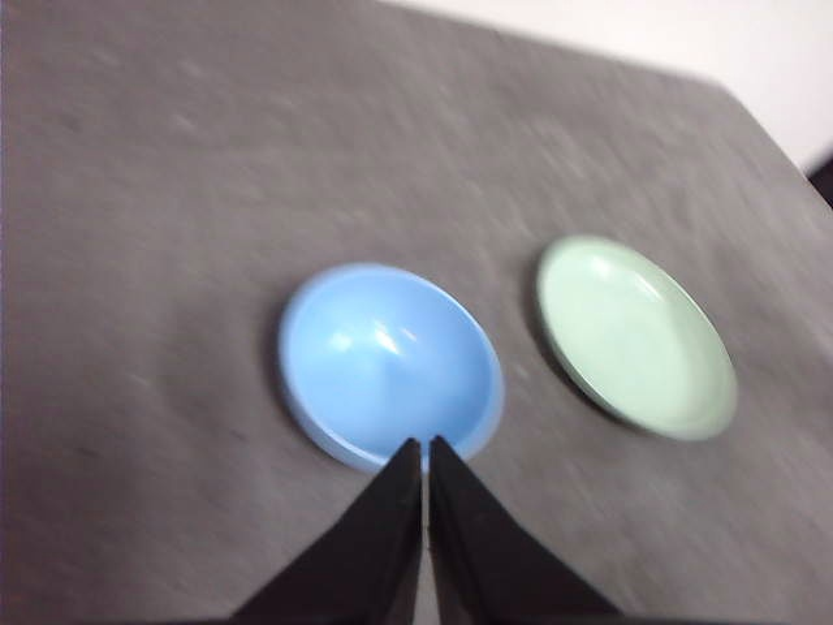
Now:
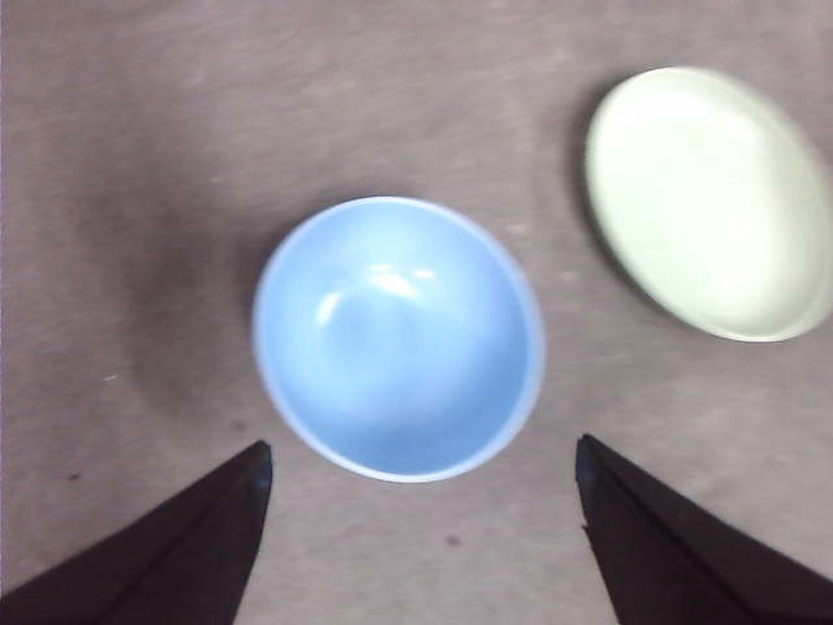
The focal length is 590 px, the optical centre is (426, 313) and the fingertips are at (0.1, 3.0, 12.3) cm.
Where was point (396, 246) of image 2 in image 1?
[393, 311]
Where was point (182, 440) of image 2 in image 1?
[192, 439]
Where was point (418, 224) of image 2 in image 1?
[413, 295]
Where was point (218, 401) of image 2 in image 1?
[227, 417]
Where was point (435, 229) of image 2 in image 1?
[425, 301]
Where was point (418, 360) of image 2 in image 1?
[395, 402]
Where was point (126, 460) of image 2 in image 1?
[142, 448]
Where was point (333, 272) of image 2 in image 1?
[344, 324]
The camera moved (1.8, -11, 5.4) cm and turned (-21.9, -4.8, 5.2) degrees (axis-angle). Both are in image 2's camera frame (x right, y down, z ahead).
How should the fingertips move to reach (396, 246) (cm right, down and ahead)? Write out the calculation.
In image 1: (393, 311)
Lens distortion: small
Without the rotation = (393, 311) rotated by (21.9, 4.8, -5.2) degrees = (431, 75)
Disparity in y = 75 − 246 = -171 px
Pixels from centre = 75 − 313 = -238 px
Depth = (focal length × move down − pixels from centre × move ahead) ÷ disparity = (590 × (-11) − (-238) × 5.4) ÷ (-171) = (-6490 − (-1285.2)) ÷ (-171) = -5204.8 ÷ (-171) = 30.4 cm
Right of the camera = (x − centre x) × depth ÷ focal length = (396 − 426) × 30.4 ÷ 590 = -1.5 cm
Down from the camera = (y − centre y) × depth ÷ focal length = (246 − 313) × 30.4 ÷ 590 = -3.5 cm
From the fingertips = (right, down, depth) − fingertips = (-1.5, -3.5, 30.4) − (0.1, 3.0, 12.3) = (-1.6, -6.5, 18.1) cm
Would the fingertips close on that exact spot? no
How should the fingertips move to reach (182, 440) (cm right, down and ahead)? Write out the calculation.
In image 1: (192, 439)
Lens distortion: small
Without the rotation = (192, 439) rotated by (21.9, 4.8, -5.2) degrees = (252, 228)
Disparity in y = 228 − 440 = -212 px
Pixels from centre = 228 − 313 = -85 px
Depth = (focal length × move down − pixels from centre × move ahead) ÷ disparity = (590 × (-11) − (-85) × 5.4) ÷ (-212) = (-6490 − (-459)) ÷ (-212) = -6031 ÷ (-212) = 28.4 cm
Right of the camera = (x − centre x) × depth ÷ focal length = (182 − 426) × 28.4 ÷ 590 = -11.7 cm
Down from the camera = (y − centre y) × depth ÷ focal length = (440 − 313) × 28.4 ÷ 590 = 6.1 cm
From the fingertips = (right, down, depth) − fingertips = (-11.7, 6.1, 28.4) − (0.1, 3.0, 12.3) = (-11.8, 3.1, 16.1) cm
Would the fingertips close on that exact spot? no
